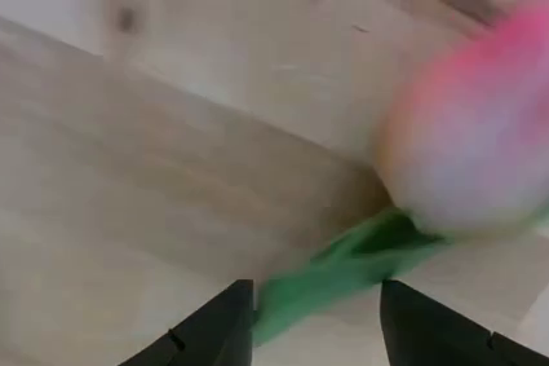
The end effector reaches the pink tulip at pixel (517, 123) with its fingertips after moving 3.5 cm right, 4.6 cm up and 1.2 cm back.
The hand-frame displacement from the fingertips to the green stem at pixel (321, 279) is 0.1 cm left, 0.2 cm up and 0.7 cm forward.
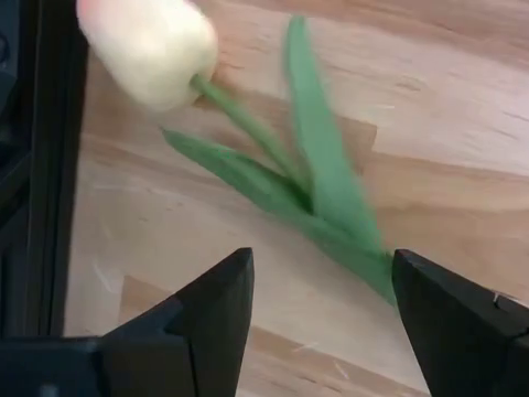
The end effector reaches the cream-headed artificial tulip with its fingertips after moving 6.0 cm left, 6.3 cm up and 3.6 cm forward.
